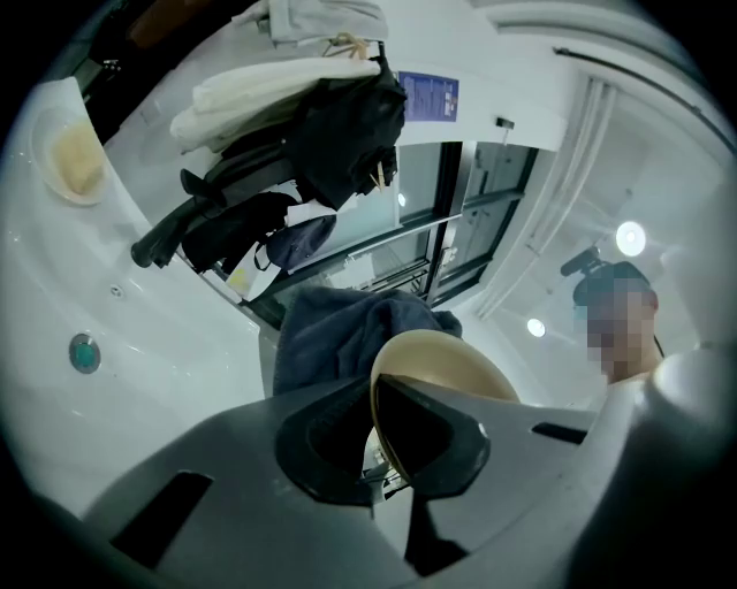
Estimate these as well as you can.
Compare the depth of pixel <427, 186> and pixel <405, 136>; which is closer to the camera?
Pixel <405, 136>.
Compare pixel <510, 330> with pixel <502, 266>: which one is closer to the camera?
Pixel <502, 266>.
pixel <522, 200> further from lens than pixel <435, 197>
True or false?
True.
Let me know the depth of pixel <477, 275>. Answer in cm.
422 cm.
From pixel <427, 186>, how far is pixel <510, 330> in cm?
452 cm.
